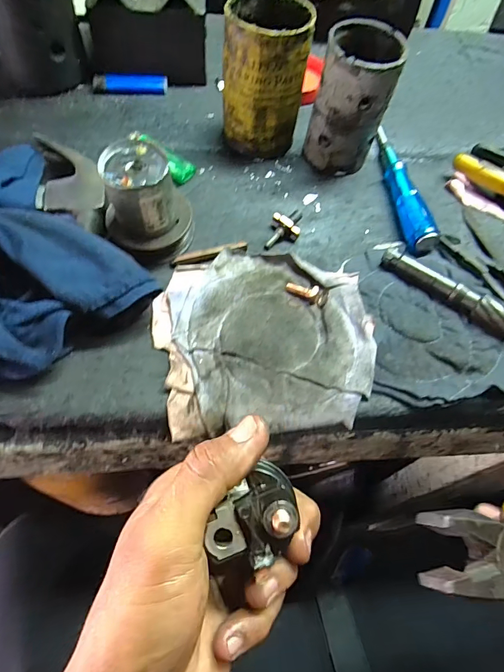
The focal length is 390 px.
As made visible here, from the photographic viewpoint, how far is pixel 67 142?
1.327 feet

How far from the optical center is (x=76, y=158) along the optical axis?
0.35 meters

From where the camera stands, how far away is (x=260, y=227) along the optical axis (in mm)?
368

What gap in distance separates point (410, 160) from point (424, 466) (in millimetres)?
396

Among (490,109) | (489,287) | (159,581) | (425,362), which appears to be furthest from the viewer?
(490,109)

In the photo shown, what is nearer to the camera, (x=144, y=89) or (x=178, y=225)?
(x=178, y=225)

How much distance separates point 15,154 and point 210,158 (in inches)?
7.07

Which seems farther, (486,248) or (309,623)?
(309,623)

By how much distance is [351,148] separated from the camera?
14.96 inches

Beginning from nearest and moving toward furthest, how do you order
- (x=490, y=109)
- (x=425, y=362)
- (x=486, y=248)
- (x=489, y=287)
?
(x=425, y=362) < (x=489, y=287) < (x=486, y=248) < (x=490, y=109)

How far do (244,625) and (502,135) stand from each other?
0.54 metres

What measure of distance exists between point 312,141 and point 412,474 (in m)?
0.48

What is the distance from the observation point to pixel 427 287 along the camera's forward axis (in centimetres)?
33.0

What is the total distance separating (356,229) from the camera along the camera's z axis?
1.228 feet

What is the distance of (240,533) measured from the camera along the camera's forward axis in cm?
16.9

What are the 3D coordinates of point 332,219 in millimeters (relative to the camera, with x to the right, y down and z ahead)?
(78, -113, 381)

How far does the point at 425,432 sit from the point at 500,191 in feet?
0.86

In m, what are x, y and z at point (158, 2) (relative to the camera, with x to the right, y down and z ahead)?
(-0.096, -0.341, 0.403)

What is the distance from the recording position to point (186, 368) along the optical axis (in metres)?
0.29

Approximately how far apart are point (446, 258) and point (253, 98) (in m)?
0.23

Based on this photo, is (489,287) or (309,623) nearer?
(489,287)

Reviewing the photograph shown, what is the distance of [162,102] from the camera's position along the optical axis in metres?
0.44

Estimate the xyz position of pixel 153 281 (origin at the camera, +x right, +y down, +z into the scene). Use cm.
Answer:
(-7.3, -4.1, 29.3)
